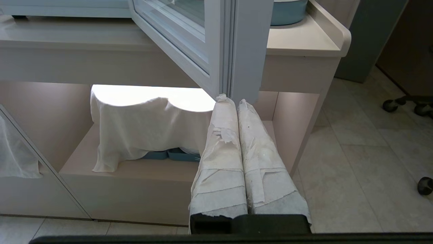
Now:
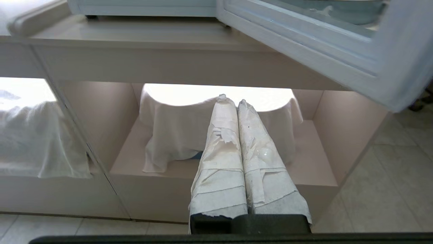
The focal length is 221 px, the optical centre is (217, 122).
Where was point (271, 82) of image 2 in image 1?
[190, 82]
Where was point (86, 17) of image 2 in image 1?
[13, 17]
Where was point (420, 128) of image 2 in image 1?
[392, 128]
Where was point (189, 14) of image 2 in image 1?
[111, 15]
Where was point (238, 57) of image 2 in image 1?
[150, 57]
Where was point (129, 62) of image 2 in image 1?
[47, 63]
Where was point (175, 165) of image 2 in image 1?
[125, 165]
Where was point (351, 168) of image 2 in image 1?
[292, 168]
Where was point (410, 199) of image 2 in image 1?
[374, 199]
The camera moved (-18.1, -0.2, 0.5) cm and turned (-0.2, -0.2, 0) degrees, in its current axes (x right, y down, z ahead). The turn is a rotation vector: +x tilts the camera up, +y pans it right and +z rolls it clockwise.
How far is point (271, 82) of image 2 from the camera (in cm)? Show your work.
Same point in image 1: (190, 82)
Lens distortion: small
Without the rotation = (190, 82) rotated by (0.2, 0.2, 0) degrees = (191, 81)
Shift in x = 191 - 271 = -80 px
Pixels from centre = 191 - 217 = -26 px
Depth = (focal length · move right - pixels from centre · move ahead) / shift = (221 · (-18.1) - (-26) · 0.5) / (-80) = (-4000.1 - (-13)) / (-80) = -3987.1 / (-80) = 49.8 cm
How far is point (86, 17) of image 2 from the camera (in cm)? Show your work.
Same point in image 1: (13, 17)
Lens distortion: small
Without the rotation = (13, 17) rotated by (0.2, 0.2, 0) degrees = (14, 16)
Shift in x = 14 - 86 = -72 px
Pixels from centre = 14 - 217 = -203 px
Depth = (focal length · move right - pixels from centre · move ahead) / shift = (221 · (-18.1) - (-203) · 0.5) / (-72) = (-4000.1 - (-101.5)) / (-72) = -3898.6 / (-72) = 54.1 cm
